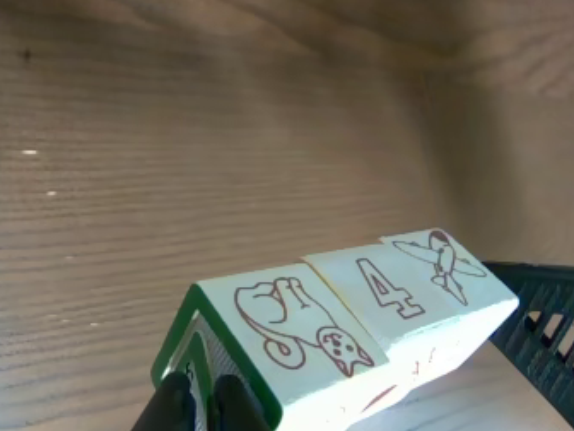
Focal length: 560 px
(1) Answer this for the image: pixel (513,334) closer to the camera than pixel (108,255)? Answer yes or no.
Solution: Yes
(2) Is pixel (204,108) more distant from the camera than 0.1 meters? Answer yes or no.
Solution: Yes
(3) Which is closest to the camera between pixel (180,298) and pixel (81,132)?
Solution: pixel (81,132)
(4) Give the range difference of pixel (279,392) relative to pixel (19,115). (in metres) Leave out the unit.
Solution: -0.100
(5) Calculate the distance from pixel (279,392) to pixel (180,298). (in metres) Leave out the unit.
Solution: 0.170
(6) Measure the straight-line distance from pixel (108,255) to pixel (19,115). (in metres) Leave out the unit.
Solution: 0.067
